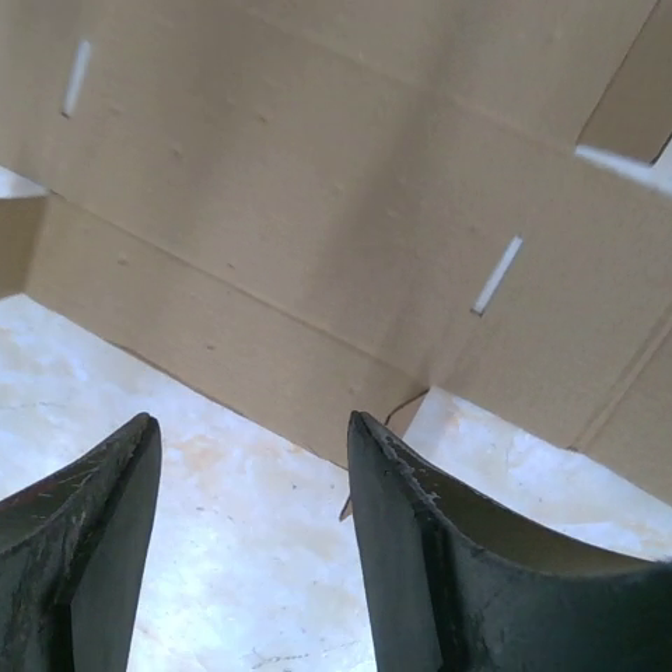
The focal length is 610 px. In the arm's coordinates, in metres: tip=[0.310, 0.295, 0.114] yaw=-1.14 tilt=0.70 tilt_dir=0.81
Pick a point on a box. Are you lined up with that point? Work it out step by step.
Box: at (328, 227)
Spot straight below the gripper: (326, 341)
Offset right in the picture ≈ -0.001 m
Offset up in the picture ≈ 0.043 m
Picture right, in the arm's axes = (cos(yaw), sin(yaw)) = (cos(-1.14), sin(-1.14)) = (0.418, -0.909)
Picture up, in the arm's axes = (-sin(yaw), cos(yaw)) = (0.909, 0.418)
Move = offset right × picture right + offset up × picture up = -0.001 × (0.418, -0.909) + 0.043 × (0.909, 0.418) = (0.039, 0.019) m
New position = tip + move = (0.310, 0.295) + (0.039, 0.019) = (0.349, 0.314) m
Length of the move = √(0.039² + 0.019²) = 0.043 m
Lined up (within 0.02 m)? 0.043 ≥ 0.02, so no
